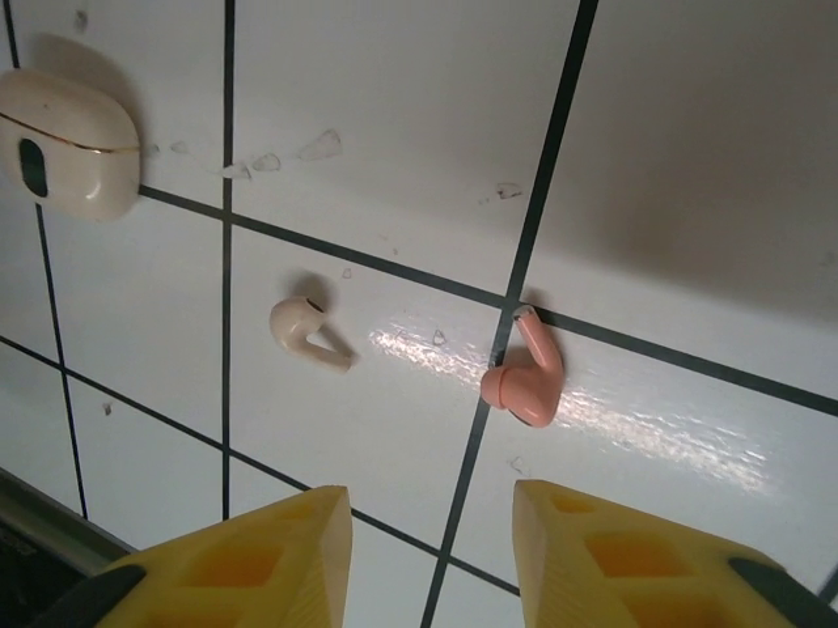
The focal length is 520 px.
How far is it from the fingertips to the earbud at (528, 382)? Use a full sentence.
Answer:
The straight-line distance between the gripper tips and the earbud at (528, 382) is 5.6 centimetres.
